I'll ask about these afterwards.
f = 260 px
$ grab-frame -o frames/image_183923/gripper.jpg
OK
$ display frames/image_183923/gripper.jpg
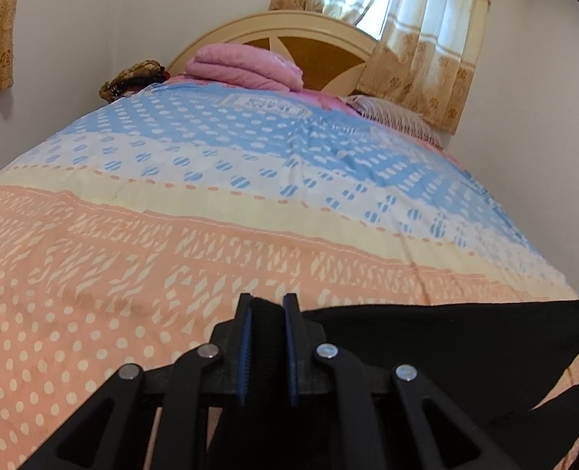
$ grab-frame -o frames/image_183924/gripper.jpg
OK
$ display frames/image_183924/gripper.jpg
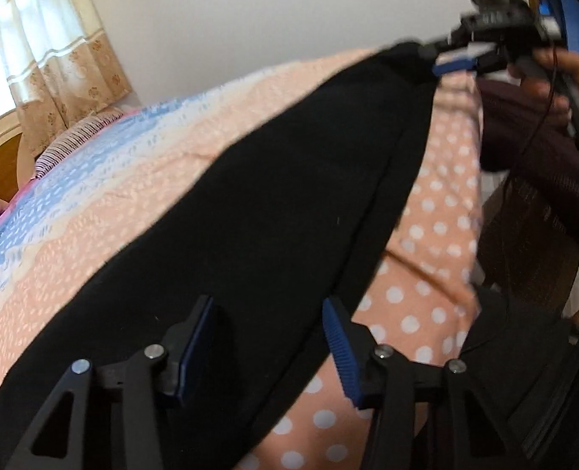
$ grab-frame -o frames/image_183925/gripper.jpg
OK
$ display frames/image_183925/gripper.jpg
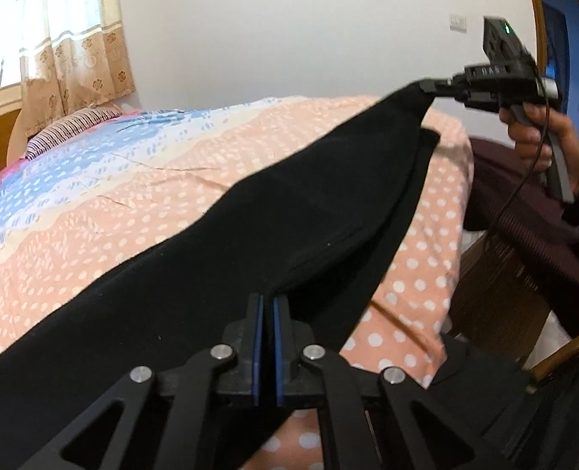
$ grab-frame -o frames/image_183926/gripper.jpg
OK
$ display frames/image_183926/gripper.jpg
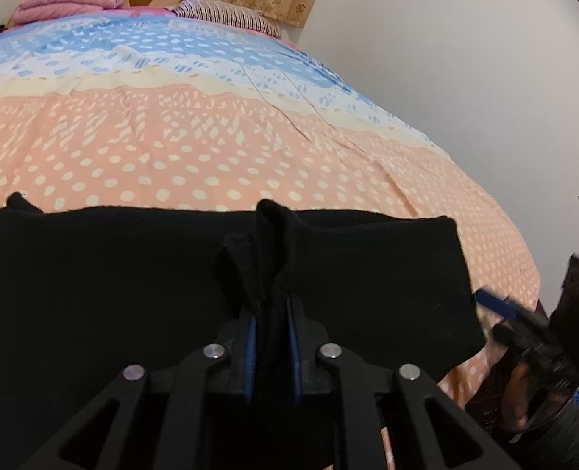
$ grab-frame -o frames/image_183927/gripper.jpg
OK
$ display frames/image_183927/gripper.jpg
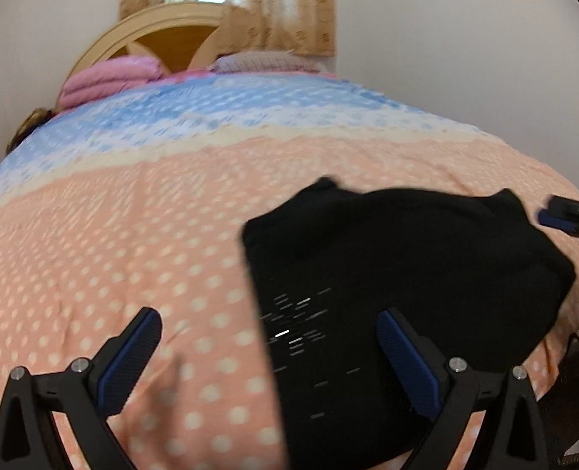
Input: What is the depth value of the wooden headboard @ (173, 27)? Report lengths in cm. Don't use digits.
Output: One hundred twelve centimetres.
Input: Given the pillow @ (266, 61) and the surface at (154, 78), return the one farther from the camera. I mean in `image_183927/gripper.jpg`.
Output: The pillow @ (266, 61).
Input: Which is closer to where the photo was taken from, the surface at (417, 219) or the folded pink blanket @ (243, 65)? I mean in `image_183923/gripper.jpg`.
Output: The surface at (417, 219).
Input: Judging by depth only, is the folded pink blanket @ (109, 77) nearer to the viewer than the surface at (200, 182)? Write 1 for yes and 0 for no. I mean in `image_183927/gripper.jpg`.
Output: 0
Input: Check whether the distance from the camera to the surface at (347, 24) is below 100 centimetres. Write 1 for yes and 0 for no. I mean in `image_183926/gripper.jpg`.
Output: 0
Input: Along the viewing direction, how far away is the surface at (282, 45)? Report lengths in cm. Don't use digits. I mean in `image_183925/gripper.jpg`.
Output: One hundred fourteen centimetres.
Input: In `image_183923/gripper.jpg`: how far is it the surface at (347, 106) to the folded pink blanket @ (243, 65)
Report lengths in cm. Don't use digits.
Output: Sixty centimetres.
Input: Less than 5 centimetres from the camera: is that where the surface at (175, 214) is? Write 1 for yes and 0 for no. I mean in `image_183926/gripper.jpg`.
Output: 0
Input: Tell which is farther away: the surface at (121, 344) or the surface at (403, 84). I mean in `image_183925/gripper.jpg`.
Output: The surface at (403, 84).
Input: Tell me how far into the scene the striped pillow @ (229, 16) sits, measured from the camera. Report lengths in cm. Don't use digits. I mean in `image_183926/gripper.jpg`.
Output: Ninety-eight centimetres.
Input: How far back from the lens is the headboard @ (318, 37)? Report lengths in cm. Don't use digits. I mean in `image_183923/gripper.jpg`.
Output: One hundred twenty-three centimetres.
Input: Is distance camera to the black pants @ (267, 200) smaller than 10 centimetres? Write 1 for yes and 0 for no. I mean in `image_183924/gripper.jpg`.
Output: 0
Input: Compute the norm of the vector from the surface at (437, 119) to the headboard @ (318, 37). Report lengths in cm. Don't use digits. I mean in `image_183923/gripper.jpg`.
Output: Ninety-nine centimetres.
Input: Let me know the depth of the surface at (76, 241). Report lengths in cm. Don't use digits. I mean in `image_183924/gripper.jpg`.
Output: Twenty-five centimetres.
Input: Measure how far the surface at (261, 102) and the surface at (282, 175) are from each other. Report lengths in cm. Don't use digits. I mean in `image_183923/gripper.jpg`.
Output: Fifty-seven centimetres.
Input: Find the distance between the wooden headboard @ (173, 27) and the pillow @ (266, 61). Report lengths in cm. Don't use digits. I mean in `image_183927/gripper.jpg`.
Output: Sixty-seven centimetres.
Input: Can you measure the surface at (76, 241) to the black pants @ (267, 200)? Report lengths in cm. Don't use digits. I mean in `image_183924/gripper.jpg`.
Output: Twenty-seven centimetres.
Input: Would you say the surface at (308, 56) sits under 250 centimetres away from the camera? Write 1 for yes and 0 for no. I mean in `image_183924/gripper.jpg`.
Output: 1
